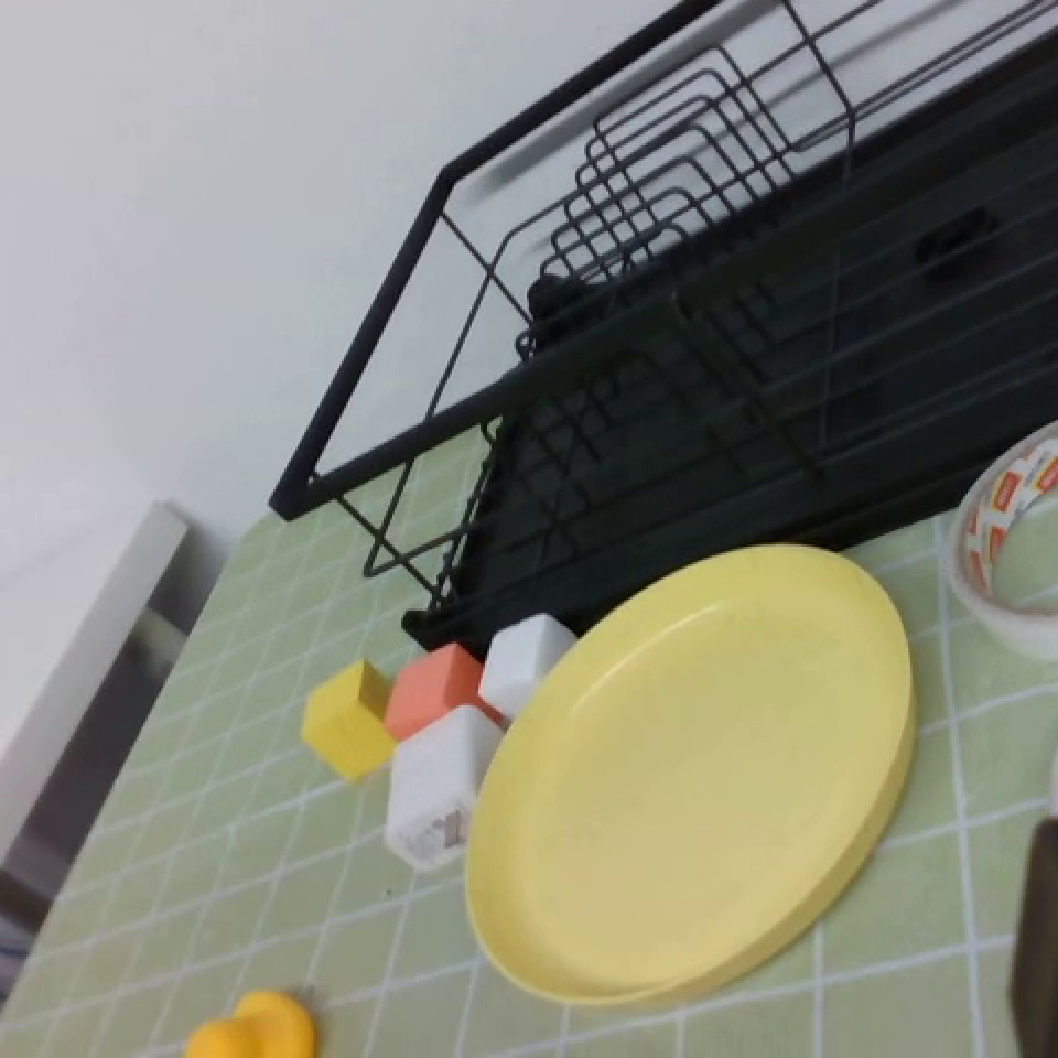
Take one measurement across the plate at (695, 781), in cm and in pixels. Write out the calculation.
Real size ≈ 18.1 cm
Edges: (504, 973), (884, 593)
Apparent size = √((884 - 504)² + (973 - 593)²) = 537 px
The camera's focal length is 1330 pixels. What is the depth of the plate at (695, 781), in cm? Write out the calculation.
Distance from the camera = focal length · real size / apparent size = 1330 · 18.1 / 537 = 44.8 cm
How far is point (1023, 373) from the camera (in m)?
0.492
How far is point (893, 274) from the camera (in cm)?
59.5
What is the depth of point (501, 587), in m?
0.609
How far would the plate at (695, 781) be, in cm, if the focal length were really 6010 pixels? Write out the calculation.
Distance from the camera = focal length · real size / apparent size = 6010 · 18.1 / 537 = 202.6 cm
